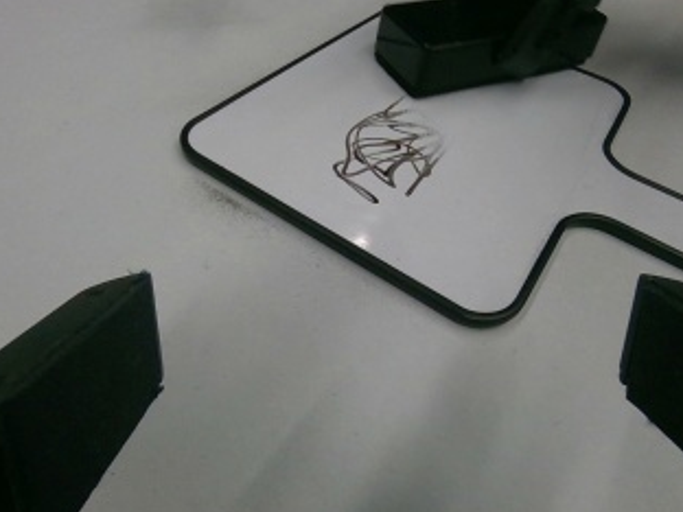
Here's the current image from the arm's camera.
distance from camera to pixel x=651, y=454 (m)? Answer in a sentence.
Answer: The camera is separated from pixel x=651, y=454 by 0.142 m.
Give me the depth of pixel x=484, y=22. (Unit: m) Answer in a sentence.
Answer: Seen from the camera, pixel x=484, y=22 lies at a depth of 0.244 m.
How much further away from here is pixel x=189, y=451 than pixel x=55, y=438 (m)? Answer in a sentence.
Answer: Pixel x=189, y=451 sits deeper in the scene than pixel x=55, y=438, by 0.071 m.
